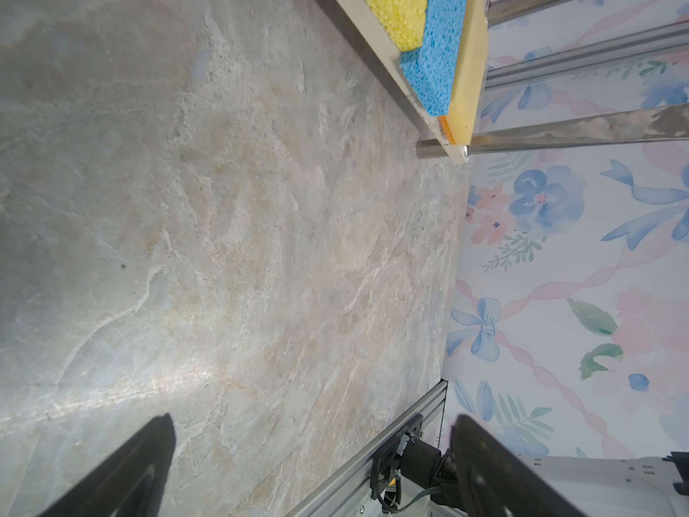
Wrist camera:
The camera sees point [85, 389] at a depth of 13cm.
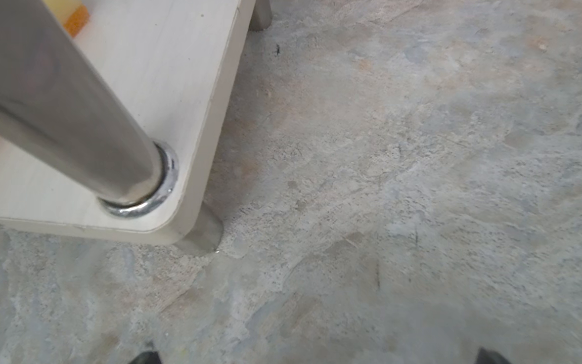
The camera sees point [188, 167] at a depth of 13cm.
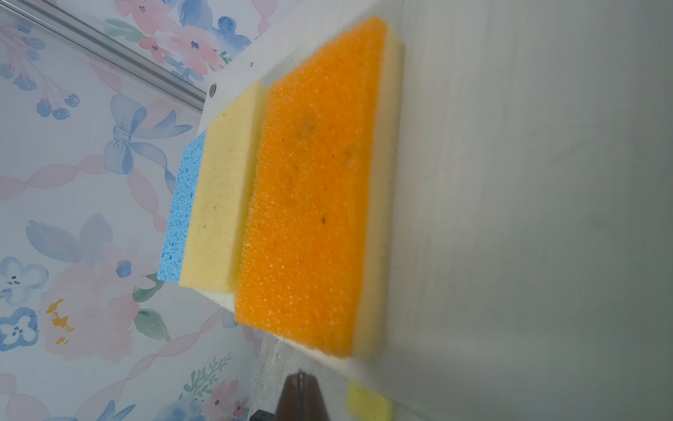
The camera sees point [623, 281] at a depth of 7cm.
